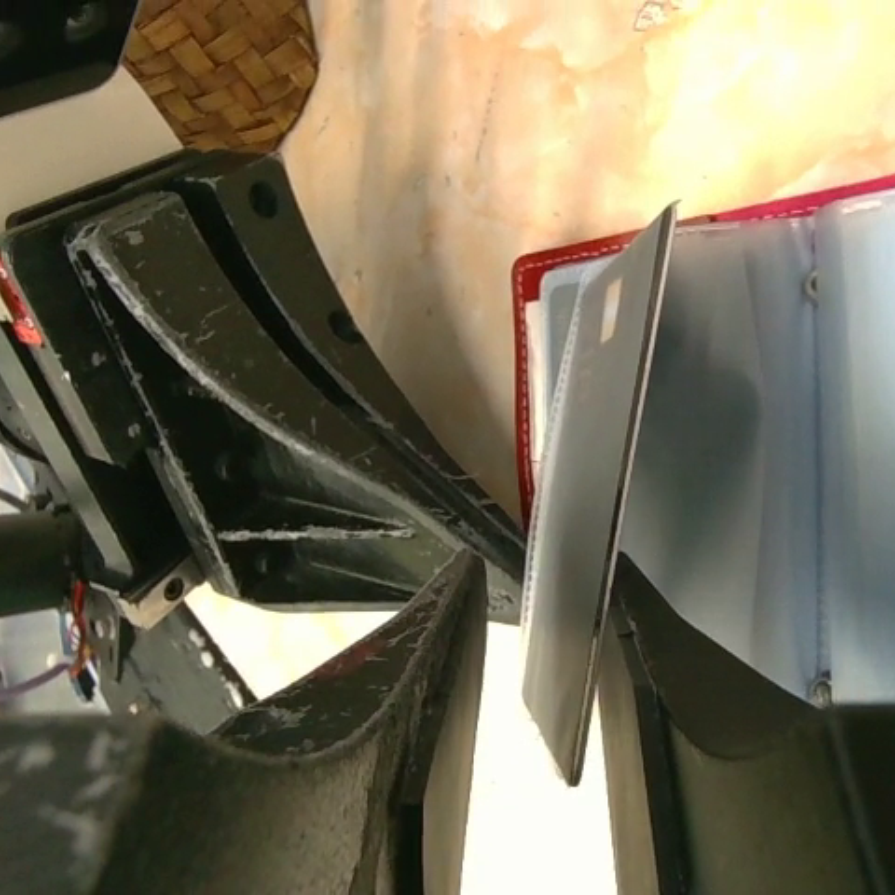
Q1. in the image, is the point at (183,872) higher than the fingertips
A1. no

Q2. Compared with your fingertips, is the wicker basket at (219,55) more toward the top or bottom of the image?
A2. top

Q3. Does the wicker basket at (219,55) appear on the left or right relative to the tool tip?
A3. left

